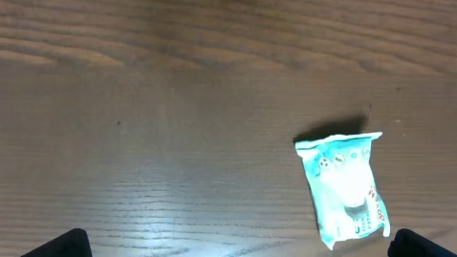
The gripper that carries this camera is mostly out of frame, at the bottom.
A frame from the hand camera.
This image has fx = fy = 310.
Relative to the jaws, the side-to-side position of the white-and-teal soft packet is 12cm right.
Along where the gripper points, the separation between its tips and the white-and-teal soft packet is 18cm.
